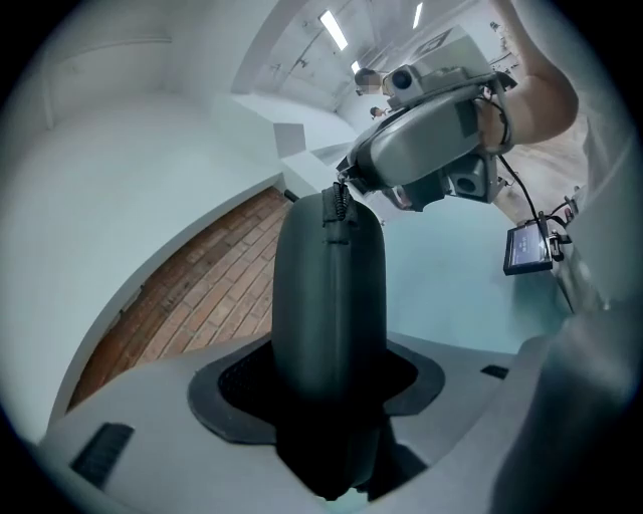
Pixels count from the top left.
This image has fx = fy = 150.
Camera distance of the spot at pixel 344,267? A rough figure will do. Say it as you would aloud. Sixty-eight millimetres.
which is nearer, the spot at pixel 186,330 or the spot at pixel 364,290 The spot at pixel 364,290.
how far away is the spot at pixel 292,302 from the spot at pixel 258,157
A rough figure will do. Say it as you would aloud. One thousand seventy-eight millimetres.
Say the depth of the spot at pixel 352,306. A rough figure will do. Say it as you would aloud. Sixty-six millimetres.
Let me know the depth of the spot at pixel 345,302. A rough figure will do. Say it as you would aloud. Sixty-six millimetres.
